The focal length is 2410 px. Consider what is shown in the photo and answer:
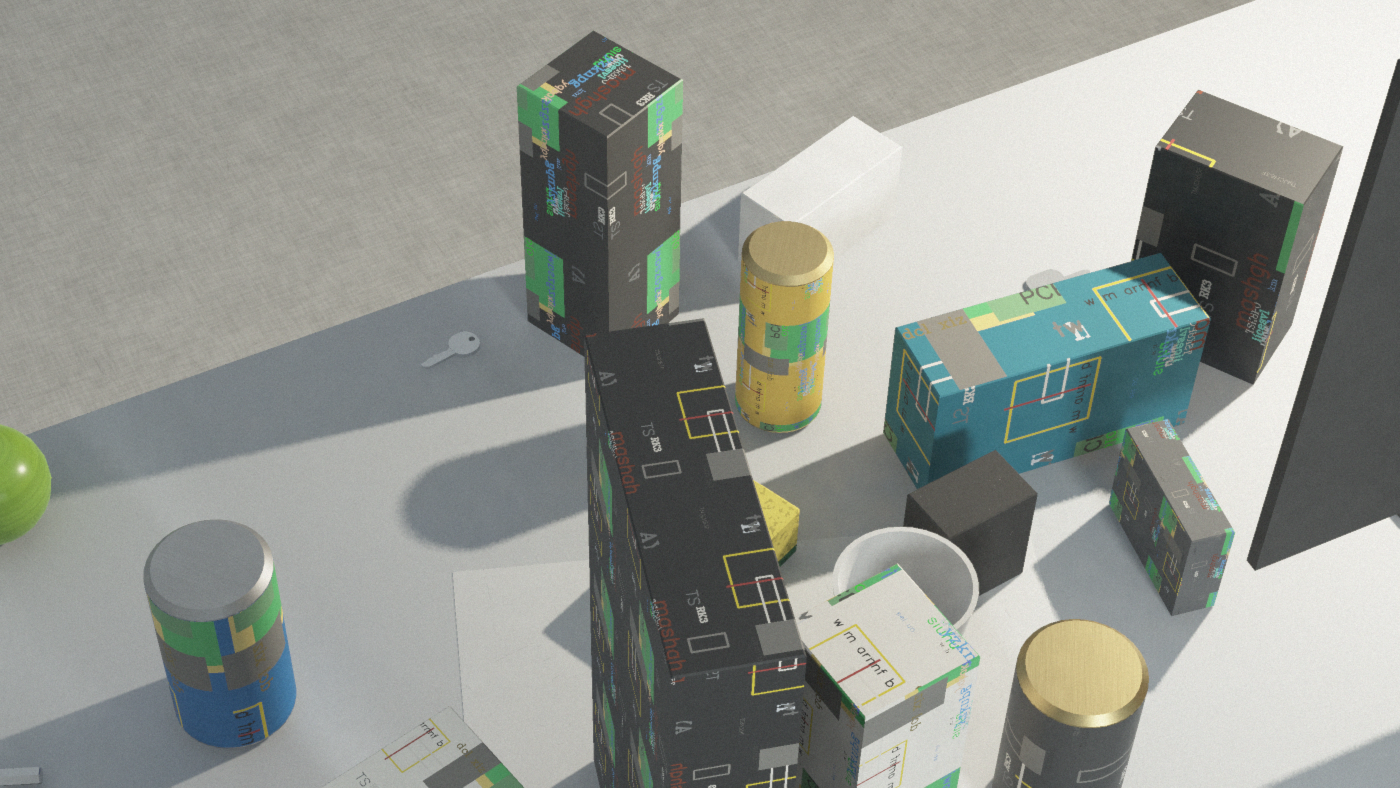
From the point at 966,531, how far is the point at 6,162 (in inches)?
61.56

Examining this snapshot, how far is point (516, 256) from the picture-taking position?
2.49 metres

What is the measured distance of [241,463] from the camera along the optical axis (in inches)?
56.56

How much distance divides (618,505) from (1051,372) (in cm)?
43.7

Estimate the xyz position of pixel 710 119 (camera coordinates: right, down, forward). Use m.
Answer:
(0.012, -0.301, 2.636)

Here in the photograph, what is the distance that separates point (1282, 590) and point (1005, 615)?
0.535 feet

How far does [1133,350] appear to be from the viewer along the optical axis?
139.7cm

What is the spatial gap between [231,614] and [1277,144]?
26.13 inches

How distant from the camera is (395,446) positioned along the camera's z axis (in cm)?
144.8

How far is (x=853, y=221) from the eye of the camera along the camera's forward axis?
1.55m

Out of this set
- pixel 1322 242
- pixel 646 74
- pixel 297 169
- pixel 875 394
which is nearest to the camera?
pixel 646 74

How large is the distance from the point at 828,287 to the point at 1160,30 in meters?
1.49

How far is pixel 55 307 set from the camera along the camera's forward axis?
242.4 centimetres

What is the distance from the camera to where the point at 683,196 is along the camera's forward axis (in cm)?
255.2

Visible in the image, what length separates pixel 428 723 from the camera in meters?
1.08

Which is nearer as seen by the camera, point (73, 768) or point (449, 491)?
point (73, 768)

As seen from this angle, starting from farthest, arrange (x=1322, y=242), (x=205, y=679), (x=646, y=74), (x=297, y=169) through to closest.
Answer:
(x=297, y=169)
(x=1322, y=242)
(x=646, y=74)
(x=205, y=679)

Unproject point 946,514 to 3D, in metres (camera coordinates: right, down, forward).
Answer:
(0.136, 0.066, 1.326)

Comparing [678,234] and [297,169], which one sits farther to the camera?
[297,169]

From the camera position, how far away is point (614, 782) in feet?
3.96

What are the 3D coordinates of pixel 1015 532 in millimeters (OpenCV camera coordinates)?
(177, 78, 1353)

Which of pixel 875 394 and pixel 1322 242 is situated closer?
pixel 875 394

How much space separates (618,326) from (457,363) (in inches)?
4.19
